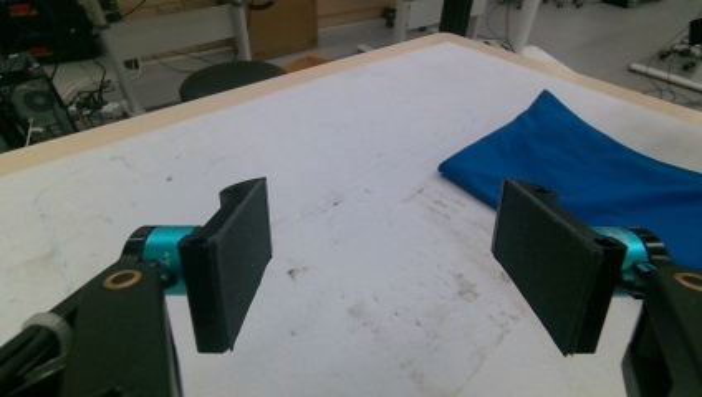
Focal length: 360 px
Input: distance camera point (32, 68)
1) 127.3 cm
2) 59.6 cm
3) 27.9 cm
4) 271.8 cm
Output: 1)
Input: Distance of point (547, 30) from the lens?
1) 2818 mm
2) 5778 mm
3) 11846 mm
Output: 1)
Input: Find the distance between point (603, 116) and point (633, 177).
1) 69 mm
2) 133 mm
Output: 2)
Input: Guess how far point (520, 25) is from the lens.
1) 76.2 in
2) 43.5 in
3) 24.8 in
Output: 1)
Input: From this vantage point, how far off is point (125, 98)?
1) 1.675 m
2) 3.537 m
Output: 1)
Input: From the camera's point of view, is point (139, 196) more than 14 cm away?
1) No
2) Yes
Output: 2)
